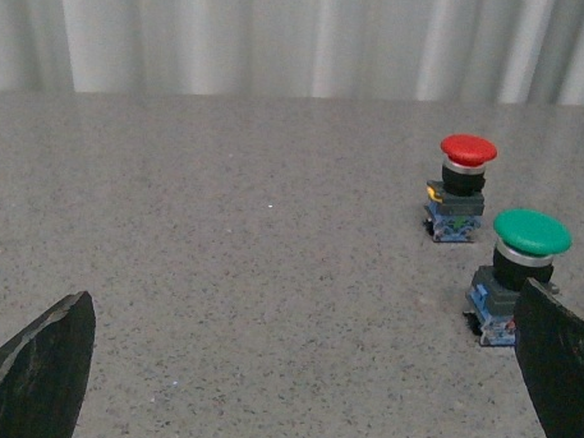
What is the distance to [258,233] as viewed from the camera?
0.39m

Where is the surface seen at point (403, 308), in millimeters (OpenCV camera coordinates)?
(69, 56, 330)

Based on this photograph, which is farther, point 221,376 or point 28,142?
point 28,142

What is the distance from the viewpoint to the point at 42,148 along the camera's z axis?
50.3 centimetres

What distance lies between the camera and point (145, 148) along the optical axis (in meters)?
0.52

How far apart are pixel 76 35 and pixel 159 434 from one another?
53.8 cm

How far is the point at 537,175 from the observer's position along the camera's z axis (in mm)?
509

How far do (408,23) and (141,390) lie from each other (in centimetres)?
55.7

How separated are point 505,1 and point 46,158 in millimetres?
573

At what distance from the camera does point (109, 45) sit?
2.059 ft

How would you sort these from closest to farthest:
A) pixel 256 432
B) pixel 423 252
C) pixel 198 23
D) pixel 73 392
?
pixel 73 392
pixel 256 432
pixel 423 252
pixel 198 23

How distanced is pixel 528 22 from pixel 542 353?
66.0cm

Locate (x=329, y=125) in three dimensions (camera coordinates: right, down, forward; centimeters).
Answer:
(4.2, -11.0, 60.0)

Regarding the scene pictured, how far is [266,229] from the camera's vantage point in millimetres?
397

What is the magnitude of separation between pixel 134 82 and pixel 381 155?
0.35 m

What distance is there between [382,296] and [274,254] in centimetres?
8.2

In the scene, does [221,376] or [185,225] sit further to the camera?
[185,225]

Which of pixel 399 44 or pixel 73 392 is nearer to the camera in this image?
pixel 73 392

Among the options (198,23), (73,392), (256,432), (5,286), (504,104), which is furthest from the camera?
(504,104)

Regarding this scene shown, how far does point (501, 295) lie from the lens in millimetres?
290

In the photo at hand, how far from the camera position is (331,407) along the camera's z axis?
261mm

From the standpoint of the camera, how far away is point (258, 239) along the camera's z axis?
1.267 feet

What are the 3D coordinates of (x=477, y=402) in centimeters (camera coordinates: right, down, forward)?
(9.3, 9.3, 27.1)
